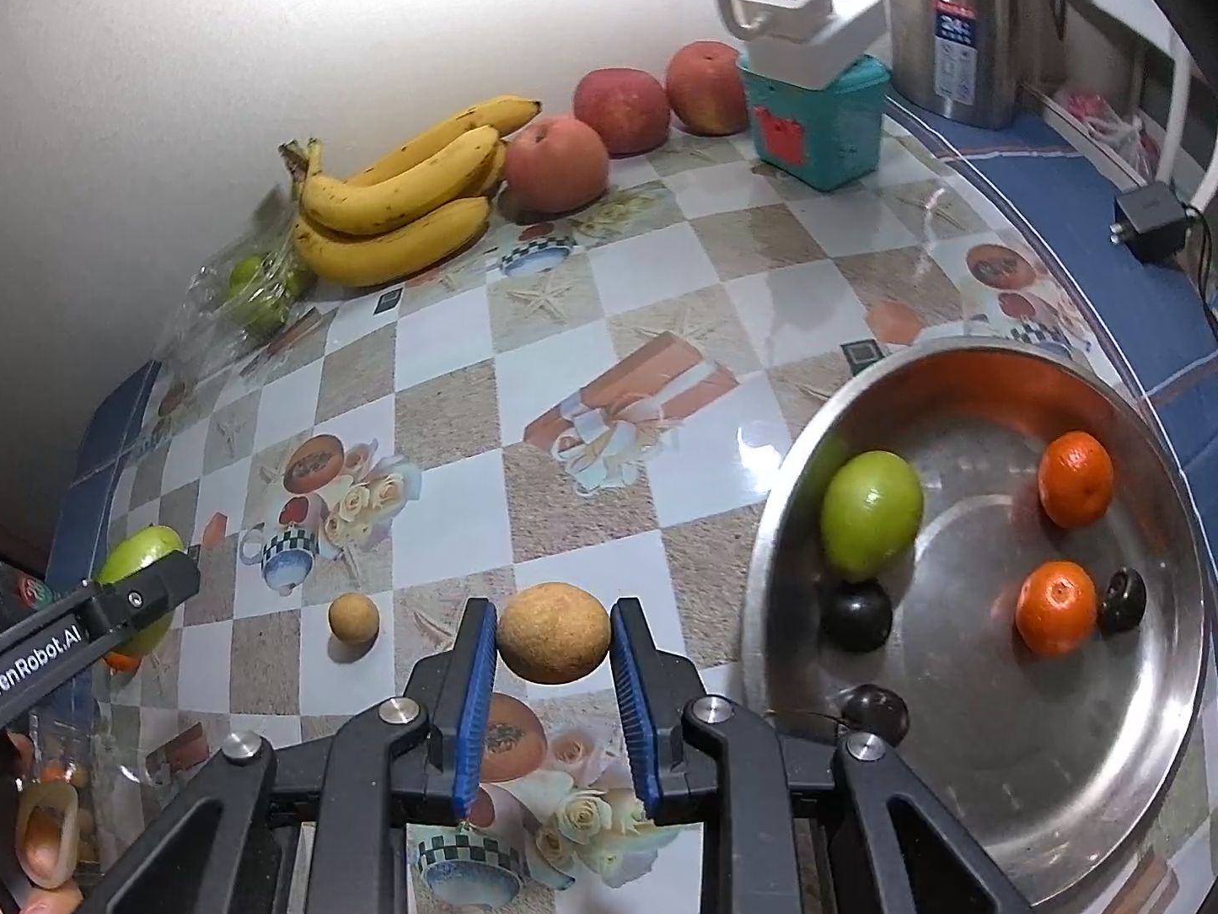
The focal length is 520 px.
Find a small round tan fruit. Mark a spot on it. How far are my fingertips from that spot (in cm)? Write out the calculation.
Where the fingertips would meet: pixel (551, 624), depth ~ 12.9 cm
Small round tan fruit: pixel (551, 630), depth ~ 10.7 cm
Ahead = object depth - fingertip depth = 10.7 - 12.9 = -2.2 cm
Right of the fingertips ~ 0.0 cm
Down from the fingertips ~ -0.5 cm
Distance = sqrt(ahead**2 + right**2 + down**2) = sqrt((-2.2)**2 + 0.0**2 + (-0.5)**2) = 2.3 cm
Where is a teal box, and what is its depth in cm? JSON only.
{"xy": [823, 139], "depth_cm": 22.5}
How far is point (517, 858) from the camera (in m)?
0.171
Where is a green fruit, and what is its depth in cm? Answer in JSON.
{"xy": [875, 497], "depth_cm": 15.2}
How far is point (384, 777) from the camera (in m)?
0.060
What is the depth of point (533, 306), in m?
0.292
